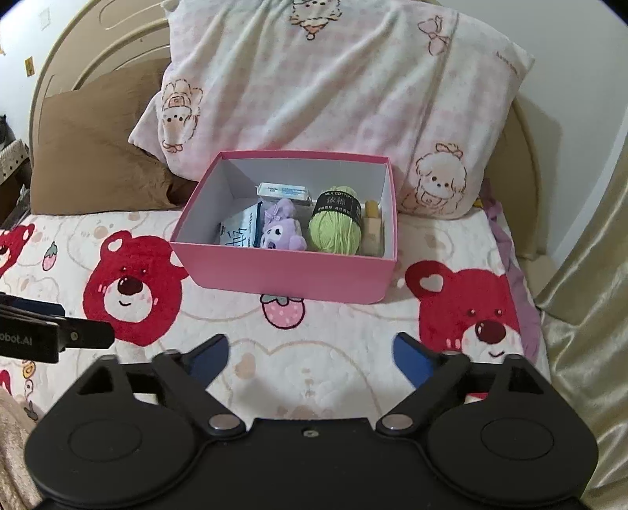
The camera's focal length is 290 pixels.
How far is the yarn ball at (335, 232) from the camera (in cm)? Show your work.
True size ~ 7.4 cm
Endpoints: (308, 229), (361, 235)
Size in pixels = sqrt((361 - 308)**2 + (235 - 229)**2) = 53 px
Distance from the camera = focal length * true size / size in pixels = 290 * 7.4 / 53 = 40.5 cm
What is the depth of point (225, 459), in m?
0.047
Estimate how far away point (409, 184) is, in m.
0.451
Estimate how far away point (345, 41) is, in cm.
34.1
